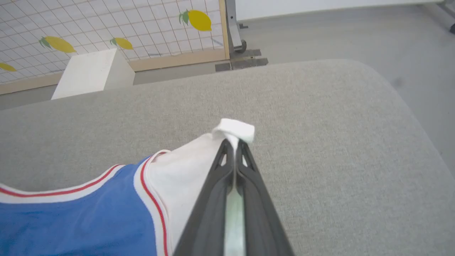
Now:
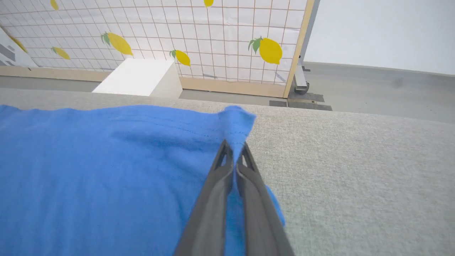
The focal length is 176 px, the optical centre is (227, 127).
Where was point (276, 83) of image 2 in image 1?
[215, 48]
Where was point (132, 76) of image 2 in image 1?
[83, 73]
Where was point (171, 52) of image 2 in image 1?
[111, 41]
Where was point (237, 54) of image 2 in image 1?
[172, 29]
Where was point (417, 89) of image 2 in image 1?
[339, 24]
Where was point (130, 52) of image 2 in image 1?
[73, 50]
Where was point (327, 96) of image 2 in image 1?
[263, 49]
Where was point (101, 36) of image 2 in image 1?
[40, 41]
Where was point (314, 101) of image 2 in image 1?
[252, 57]
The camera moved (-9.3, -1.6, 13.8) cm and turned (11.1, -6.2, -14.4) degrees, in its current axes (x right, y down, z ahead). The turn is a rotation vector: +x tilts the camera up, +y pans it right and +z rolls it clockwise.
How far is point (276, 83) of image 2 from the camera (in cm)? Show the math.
Match in image 1: (215, 48)
Lens distortion: small
With the camera's turn undone = (215, 48) rotated by (-11.1, 6.2, 14.4) degrees = (249, 87)
Shift in x = 249 - 276 = -27 px
Pixels from centre = 249 - 227 = 22 px
Depth = (focal length * move right - pixels from centre * move ahead) / shift = (176 * (-9.3) - 22 * 13.8) / (-27) = (-1636.8 - 303.6) / (-27) = -1940.4 / (-27) = 71.9 cm
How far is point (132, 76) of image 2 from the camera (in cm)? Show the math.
Match in image 1: (83, 73)
Lens distortion: too large to triangulate
Estimated depth ≈ 65.6 cm
